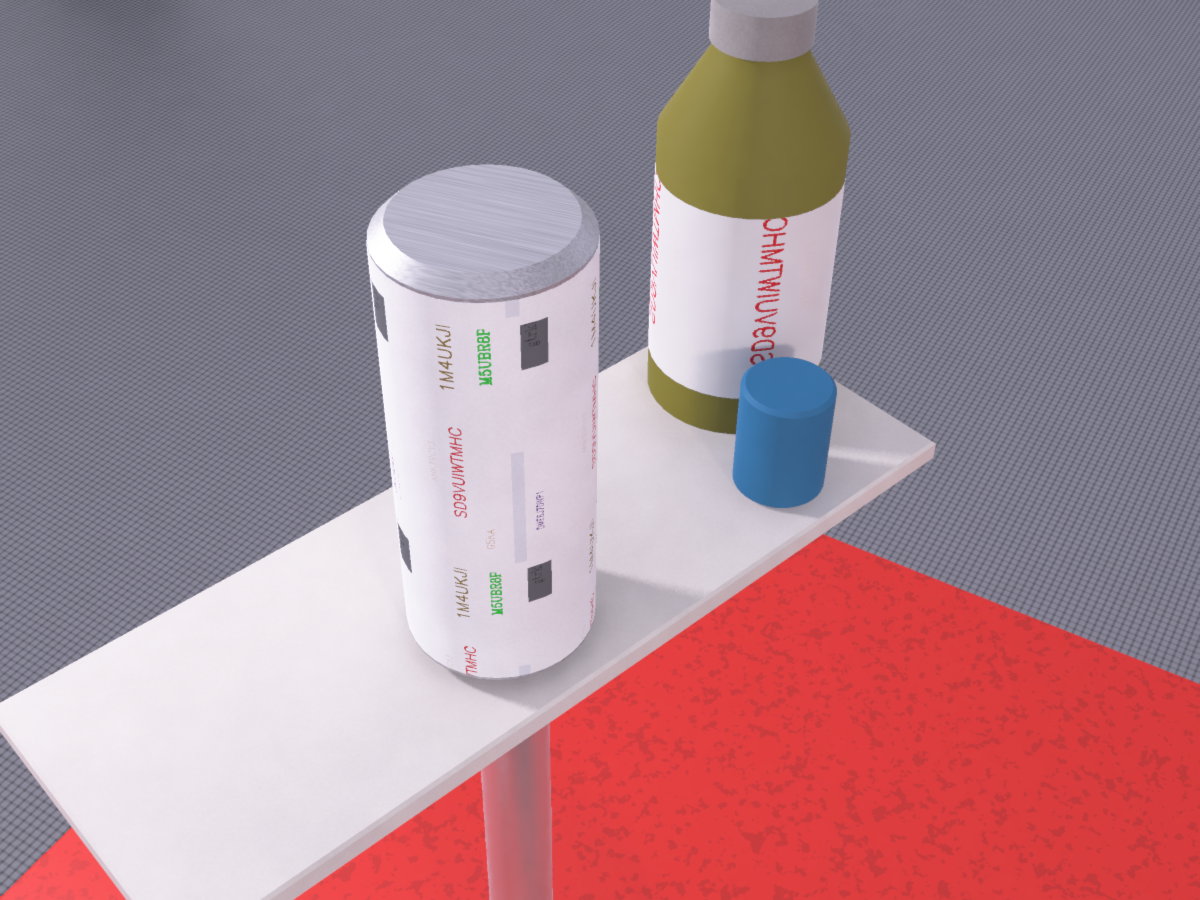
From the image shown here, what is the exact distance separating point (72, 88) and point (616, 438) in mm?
2390

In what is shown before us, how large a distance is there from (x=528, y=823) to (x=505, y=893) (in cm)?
4.4

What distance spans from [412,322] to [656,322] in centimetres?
16.2

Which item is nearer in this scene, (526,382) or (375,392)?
(526,382)

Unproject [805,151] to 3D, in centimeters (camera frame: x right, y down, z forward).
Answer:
(5.8, -8.5, 43.3)

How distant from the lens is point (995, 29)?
9.248ft

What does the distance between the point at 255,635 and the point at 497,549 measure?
91 mm

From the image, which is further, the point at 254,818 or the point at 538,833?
the point at 538,833

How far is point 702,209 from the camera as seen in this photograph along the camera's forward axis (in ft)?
1.458

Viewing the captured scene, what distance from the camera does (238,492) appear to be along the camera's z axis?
186.2 cm

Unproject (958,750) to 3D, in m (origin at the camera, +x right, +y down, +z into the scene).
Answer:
(0.171, 0.143, 0.728)

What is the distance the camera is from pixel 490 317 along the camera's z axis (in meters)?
0.332

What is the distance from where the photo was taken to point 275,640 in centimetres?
42.7

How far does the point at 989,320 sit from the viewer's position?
2.142 metres

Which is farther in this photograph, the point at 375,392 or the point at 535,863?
the point at 375,392

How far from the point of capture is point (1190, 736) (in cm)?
73.5

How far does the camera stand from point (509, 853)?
20.87 inches
